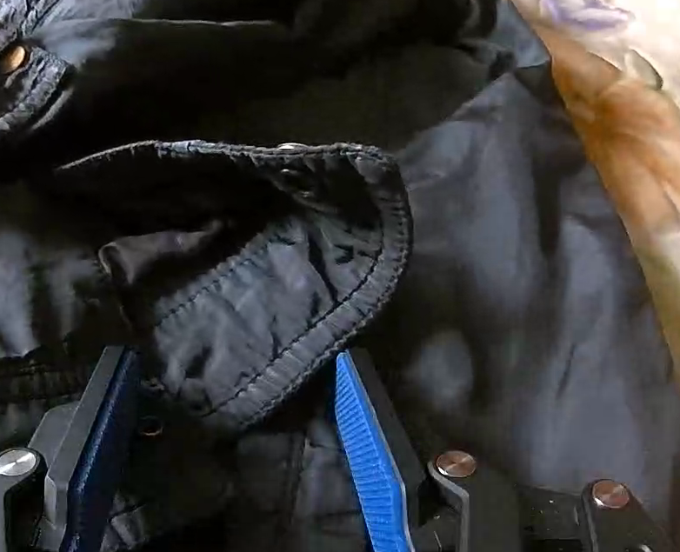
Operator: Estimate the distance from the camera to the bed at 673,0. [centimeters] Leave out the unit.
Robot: 32
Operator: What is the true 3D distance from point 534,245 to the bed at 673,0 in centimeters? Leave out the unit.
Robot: 33
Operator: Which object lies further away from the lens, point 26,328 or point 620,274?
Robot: point 620,274
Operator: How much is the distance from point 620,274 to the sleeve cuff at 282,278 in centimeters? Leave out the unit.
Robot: 10
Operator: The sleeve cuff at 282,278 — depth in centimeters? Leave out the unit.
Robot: 14
